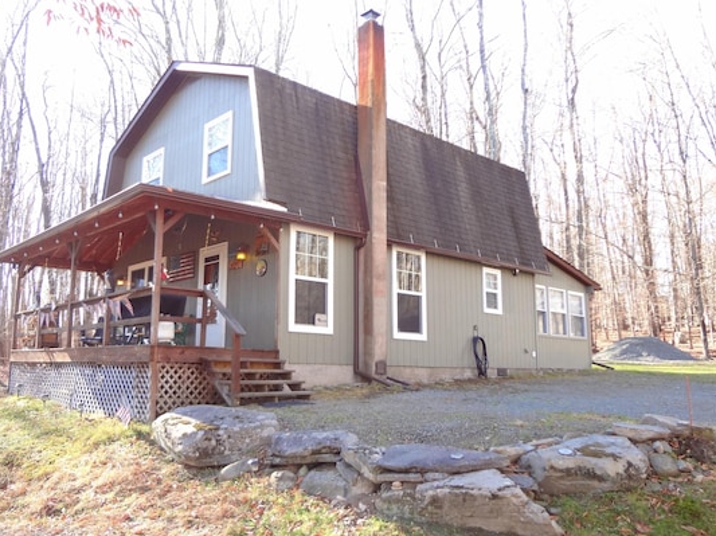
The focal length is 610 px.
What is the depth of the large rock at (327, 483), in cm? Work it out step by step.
Edges: (299, 485), (348, 485)
Real size ≈ 38.8 cm
Size in the image = 348 − 299 = 49 px
Depth = focal length × real size ÷ size in the image = 610 × 38.8 ÷ 49 = 483.0 cm
